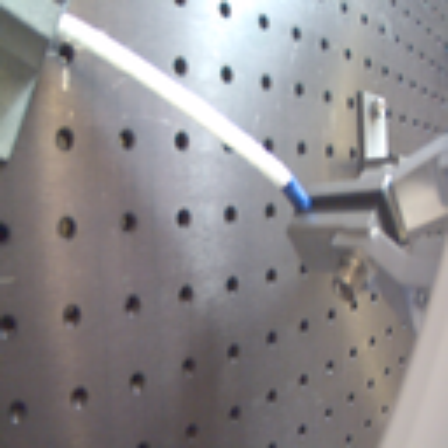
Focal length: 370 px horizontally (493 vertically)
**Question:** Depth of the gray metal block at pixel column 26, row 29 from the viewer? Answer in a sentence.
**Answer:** The camera is separated from the gray metal block at pixel column 26, row 29 by 0.093 m.

